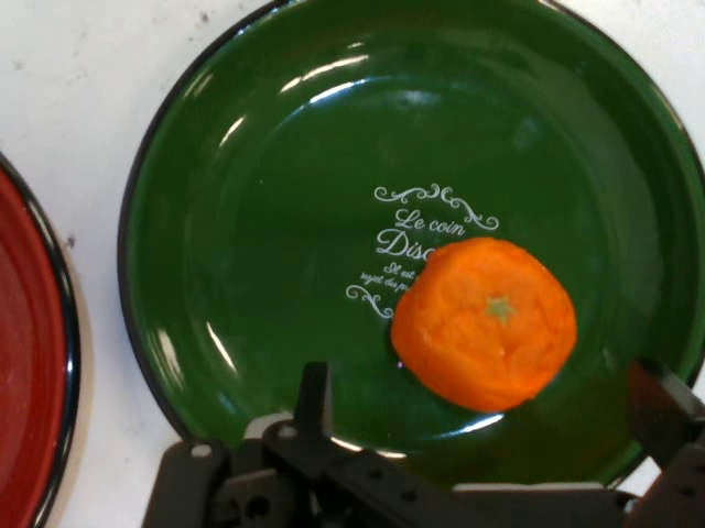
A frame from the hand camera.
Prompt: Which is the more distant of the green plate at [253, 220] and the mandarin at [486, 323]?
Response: the green plate

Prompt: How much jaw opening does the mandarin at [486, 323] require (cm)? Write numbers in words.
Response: six centimetres

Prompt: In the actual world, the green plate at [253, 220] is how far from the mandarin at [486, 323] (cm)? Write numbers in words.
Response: eleven centimetres

